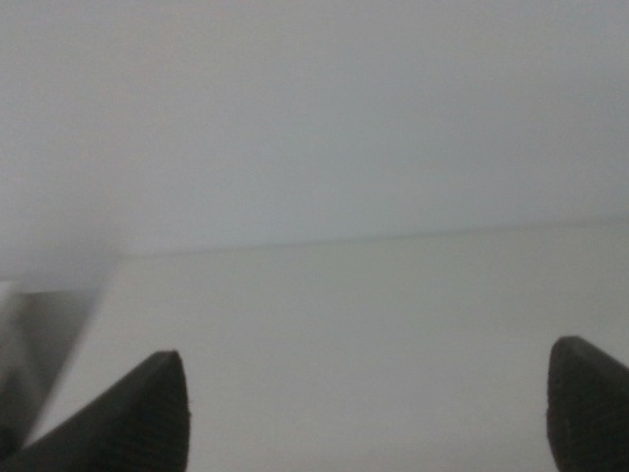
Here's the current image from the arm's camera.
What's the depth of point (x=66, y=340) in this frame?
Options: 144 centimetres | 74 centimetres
74 centimetres
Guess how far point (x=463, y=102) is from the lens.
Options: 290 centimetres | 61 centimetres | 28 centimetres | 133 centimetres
61 centimetres
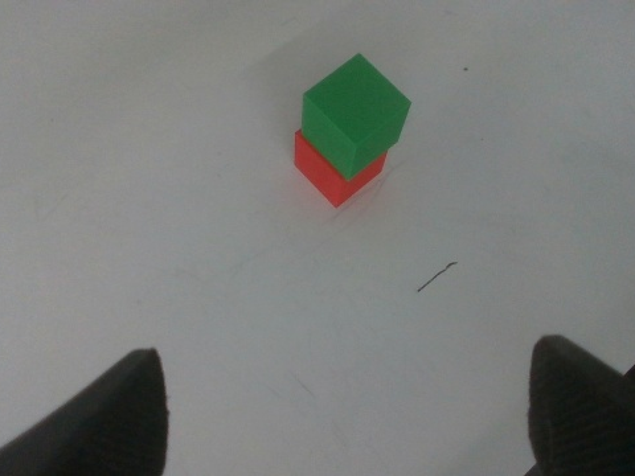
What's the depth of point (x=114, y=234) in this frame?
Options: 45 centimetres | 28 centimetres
45 centimetres
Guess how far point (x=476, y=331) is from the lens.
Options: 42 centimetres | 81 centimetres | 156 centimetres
42 centimetres
